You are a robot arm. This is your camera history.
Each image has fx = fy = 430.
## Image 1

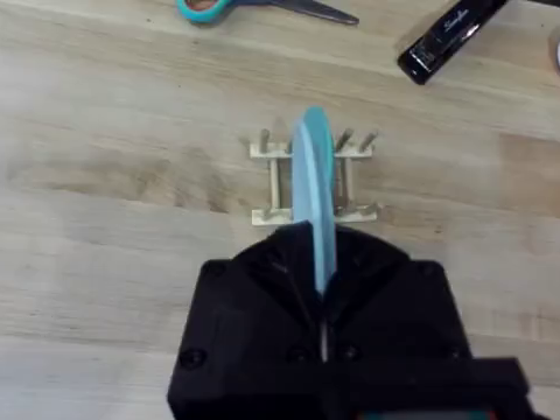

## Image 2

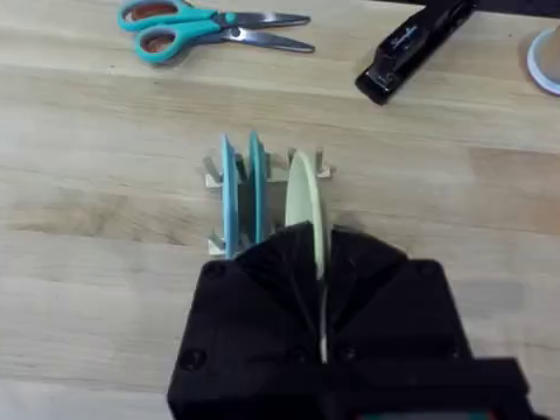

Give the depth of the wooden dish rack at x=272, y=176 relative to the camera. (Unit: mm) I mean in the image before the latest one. about 432 millimetres
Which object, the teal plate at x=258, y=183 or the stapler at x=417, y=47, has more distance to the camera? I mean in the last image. the stapler
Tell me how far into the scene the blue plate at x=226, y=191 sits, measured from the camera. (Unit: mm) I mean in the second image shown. about 327 millimetres
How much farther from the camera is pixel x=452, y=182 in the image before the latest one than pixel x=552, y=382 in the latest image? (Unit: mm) 69 millimetres
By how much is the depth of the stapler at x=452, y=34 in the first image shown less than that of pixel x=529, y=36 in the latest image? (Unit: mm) 66 millimetres
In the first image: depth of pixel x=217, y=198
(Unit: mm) about 435 millimetres
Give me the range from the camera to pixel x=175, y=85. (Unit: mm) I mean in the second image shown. about 484 millimetres
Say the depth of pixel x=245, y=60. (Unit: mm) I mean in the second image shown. about 490 millimetres
